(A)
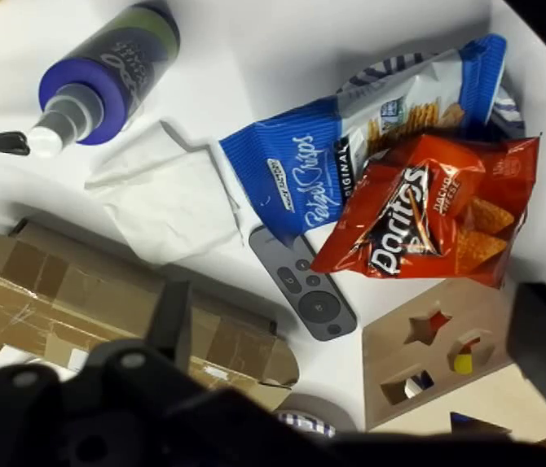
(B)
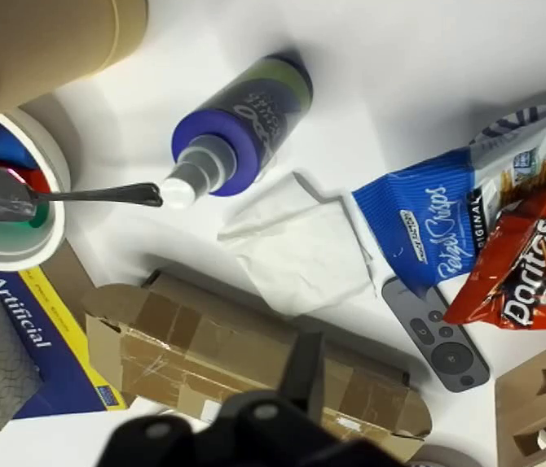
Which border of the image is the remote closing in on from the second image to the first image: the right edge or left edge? left edge
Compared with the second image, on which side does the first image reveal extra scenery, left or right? right
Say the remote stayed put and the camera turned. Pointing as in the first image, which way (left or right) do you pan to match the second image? left
